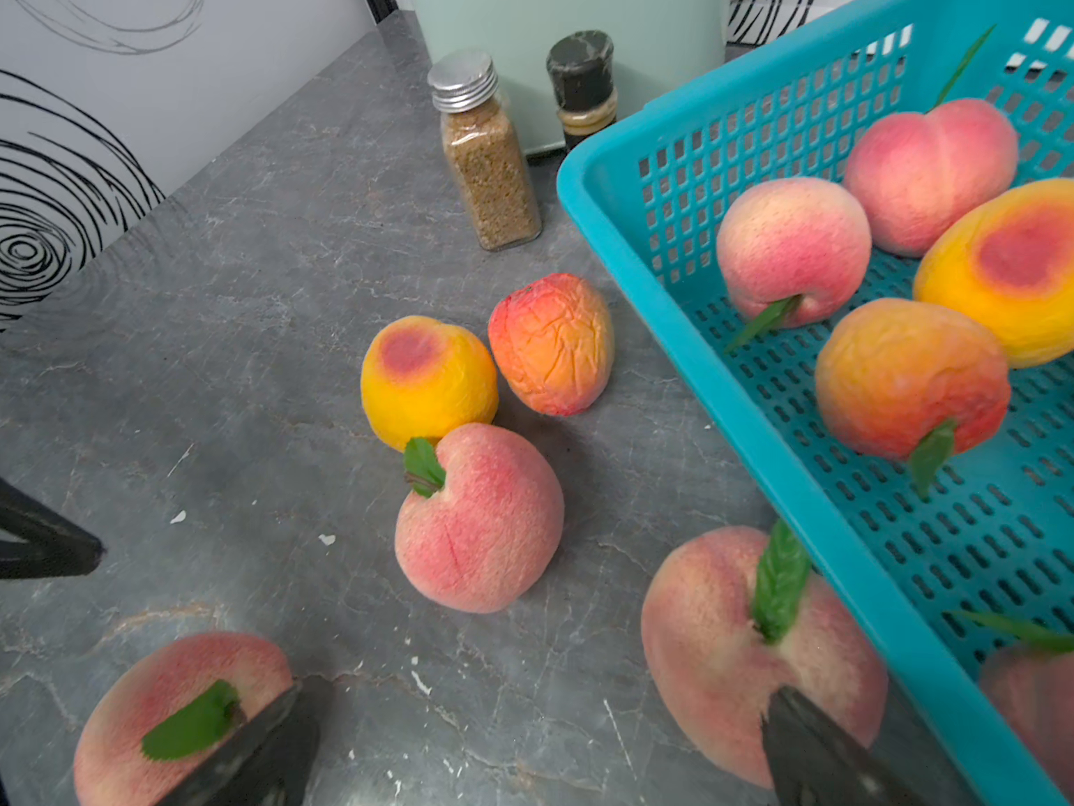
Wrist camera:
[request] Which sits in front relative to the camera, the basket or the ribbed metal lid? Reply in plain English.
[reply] Looking at the basket and the ribbed metal lid, the camera sits closer to the basket.
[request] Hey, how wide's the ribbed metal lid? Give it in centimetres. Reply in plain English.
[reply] The ribbed metal lid is roughly 4.0 centimeters across.
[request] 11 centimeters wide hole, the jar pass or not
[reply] yes
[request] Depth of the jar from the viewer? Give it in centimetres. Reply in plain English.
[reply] From the lens, the jar is about 31.1 centimeters away.
